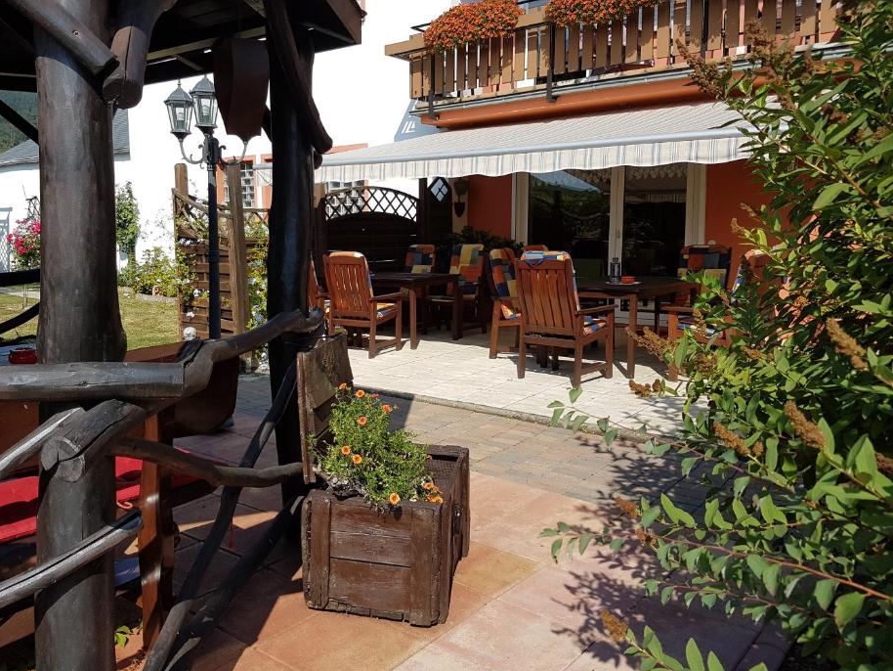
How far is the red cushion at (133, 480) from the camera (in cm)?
299.2
